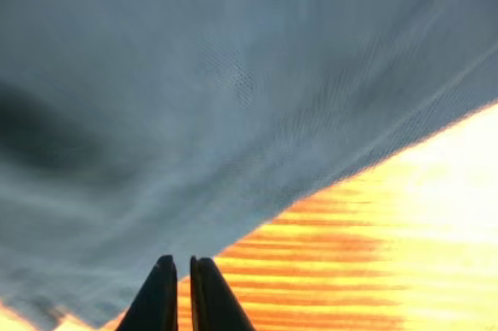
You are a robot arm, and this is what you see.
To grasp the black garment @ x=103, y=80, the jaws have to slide left.
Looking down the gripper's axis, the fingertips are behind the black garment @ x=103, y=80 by 50 mm.
